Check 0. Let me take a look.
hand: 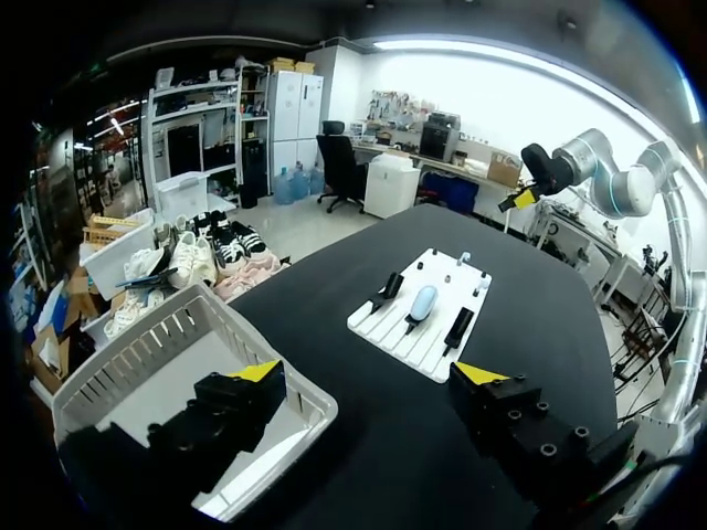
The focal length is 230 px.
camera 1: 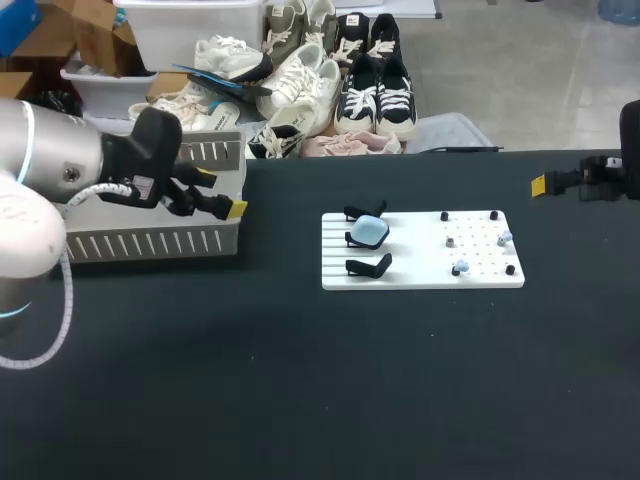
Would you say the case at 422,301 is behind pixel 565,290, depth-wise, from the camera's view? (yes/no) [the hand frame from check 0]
no
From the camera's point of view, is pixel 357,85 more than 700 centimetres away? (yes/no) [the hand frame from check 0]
no
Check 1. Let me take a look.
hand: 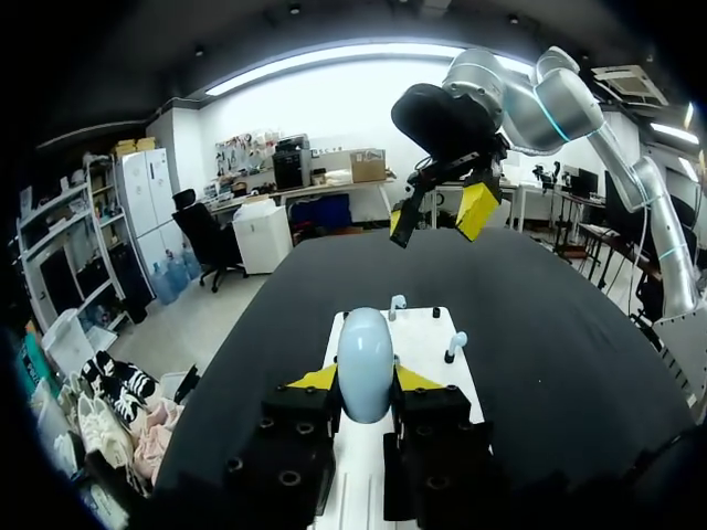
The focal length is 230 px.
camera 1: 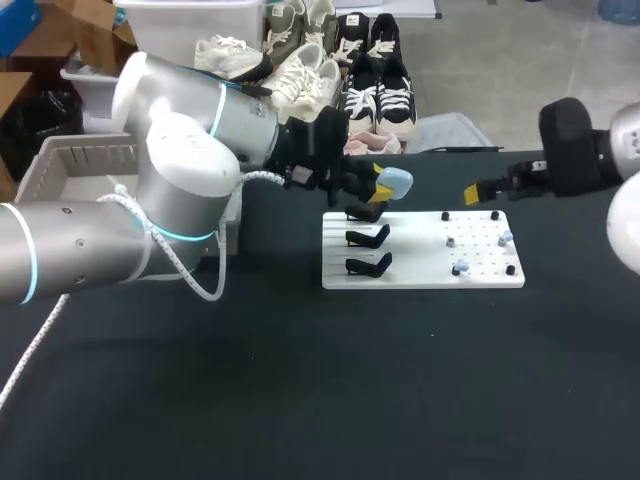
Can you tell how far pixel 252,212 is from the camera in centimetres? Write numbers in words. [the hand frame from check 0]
two hundred fifty-four centimetres
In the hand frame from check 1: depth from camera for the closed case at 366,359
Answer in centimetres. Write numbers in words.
eight centimetres
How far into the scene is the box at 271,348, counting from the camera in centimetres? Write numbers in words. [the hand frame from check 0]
nineteen centimetres
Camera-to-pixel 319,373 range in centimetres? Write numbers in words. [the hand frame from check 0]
twenty-six centimetres
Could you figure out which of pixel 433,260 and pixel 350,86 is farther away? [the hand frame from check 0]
pixel 350,86
